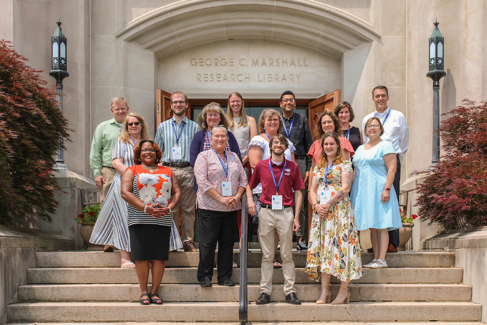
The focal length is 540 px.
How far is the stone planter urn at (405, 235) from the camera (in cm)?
741.8
